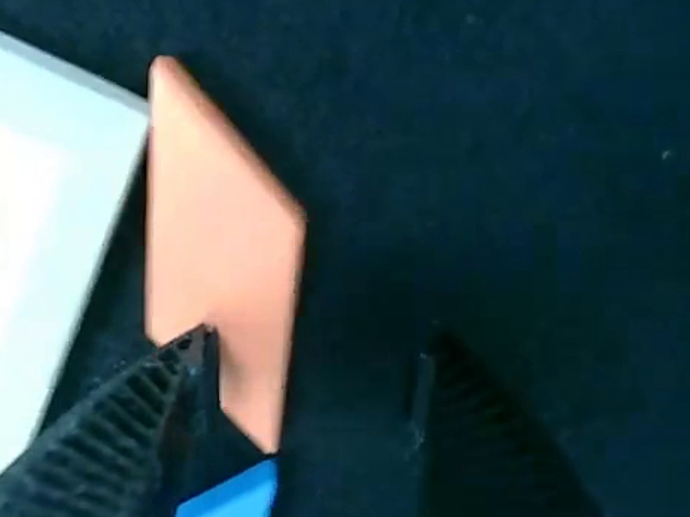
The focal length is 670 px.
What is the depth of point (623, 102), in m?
0.114
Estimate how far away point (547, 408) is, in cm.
13.9
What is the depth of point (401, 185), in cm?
11.9
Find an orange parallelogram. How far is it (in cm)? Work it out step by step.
Position in the image: (219, 249)
Opposite edges: (145, 252), (303, 257)
Apparent size = sqrt((303 - 145)^2 + (257 - 252)^2) = 158 px
Actual size: about 3.0 cm
Distance = focal length * actual size / apparent size = 670 * 3.0 / 158 = 12.7 cm
